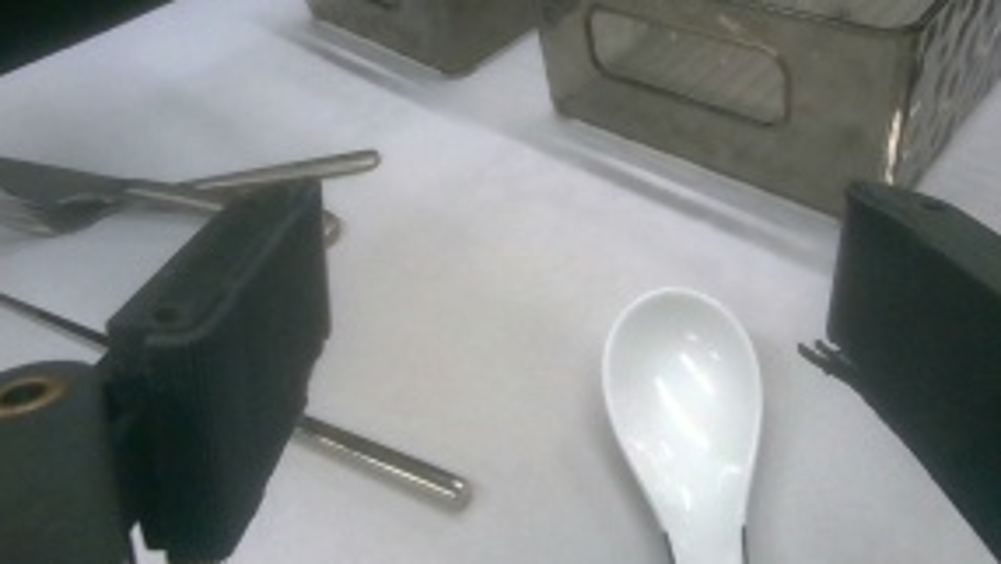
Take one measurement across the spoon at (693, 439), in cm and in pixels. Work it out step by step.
True size ≈ 3.6 cm
Edges: (617, 439), (757, 439)
Apparent size = 757 − 617 = 140 px
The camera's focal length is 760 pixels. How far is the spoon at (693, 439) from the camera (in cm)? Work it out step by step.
Depth = focal length × true size ÷ apparent size = 760 × 3.6 ÷ 140 = 19.5 cm
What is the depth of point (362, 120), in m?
0.37
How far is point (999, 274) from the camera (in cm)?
7.5
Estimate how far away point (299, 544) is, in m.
0.21
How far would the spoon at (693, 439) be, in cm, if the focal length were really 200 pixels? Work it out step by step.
Depth = focal length × true size ÷ apparent size = 200 × 3.6 ÷ 140 = 5.1 cm
